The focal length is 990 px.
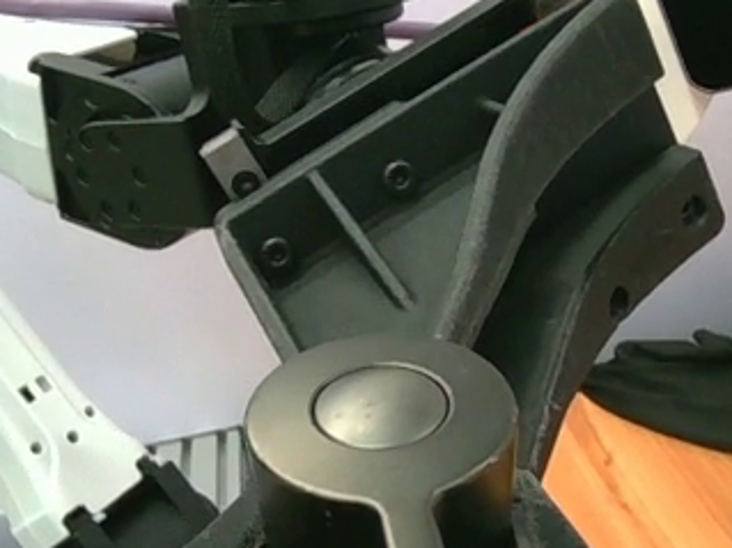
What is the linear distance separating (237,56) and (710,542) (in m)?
0.469

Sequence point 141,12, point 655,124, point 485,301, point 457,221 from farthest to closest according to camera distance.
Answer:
point 141,12 → point 655,124 → point 457,221 → point 485,301

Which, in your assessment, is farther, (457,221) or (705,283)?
(705,283)

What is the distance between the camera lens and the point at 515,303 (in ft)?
0.648

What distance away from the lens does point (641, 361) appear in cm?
79.1

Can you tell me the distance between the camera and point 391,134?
8.12 inches

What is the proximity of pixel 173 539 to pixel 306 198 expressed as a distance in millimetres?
326

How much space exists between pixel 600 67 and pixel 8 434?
0.361m

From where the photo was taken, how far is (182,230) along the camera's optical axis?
322 mm

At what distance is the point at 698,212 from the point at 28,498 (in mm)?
360

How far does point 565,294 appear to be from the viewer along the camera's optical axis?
0.647 ft

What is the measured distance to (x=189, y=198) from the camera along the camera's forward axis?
12.31 inches

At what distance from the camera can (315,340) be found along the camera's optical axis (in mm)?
184

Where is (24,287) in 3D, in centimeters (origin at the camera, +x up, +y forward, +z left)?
(-1.2, 77.9, 25.9)

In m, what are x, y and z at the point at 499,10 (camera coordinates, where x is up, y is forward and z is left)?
(0.058, 0.222, -0.030)

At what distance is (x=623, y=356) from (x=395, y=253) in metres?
0.650

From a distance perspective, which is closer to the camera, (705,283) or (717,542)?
(717,542)

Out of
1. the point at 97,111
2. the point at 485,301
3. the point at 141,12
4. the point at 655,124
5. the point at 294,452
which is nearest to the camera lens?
the point at 294,452

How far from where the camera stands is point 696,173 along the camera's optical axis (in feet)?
0.723

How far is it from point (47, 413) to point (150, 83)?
0.718ft

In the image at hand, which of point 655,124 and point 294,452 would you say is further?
point 655,124

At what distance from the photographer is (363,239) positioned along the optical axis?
19.4 centimetres

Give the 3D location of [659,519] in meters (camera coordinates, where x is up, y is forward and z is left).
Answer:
(-0.164, 0.636, -0.197)
